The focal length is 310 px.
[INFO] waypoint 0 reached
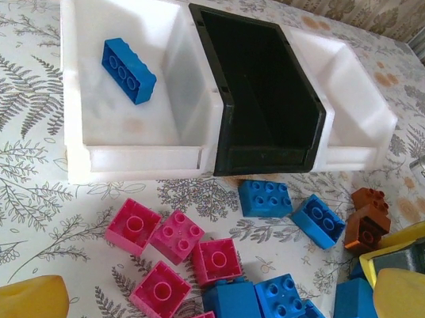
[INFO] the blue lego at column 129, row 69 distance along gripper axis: 248mm
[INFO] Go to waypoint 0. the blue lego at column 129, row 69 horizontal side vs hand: left
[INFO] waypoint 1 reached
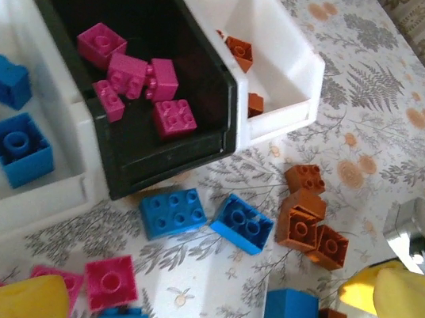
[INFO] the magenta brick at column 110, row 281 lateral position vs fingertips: 73mm left
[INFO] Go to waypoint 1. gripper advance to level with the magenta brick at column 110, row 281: 87mm
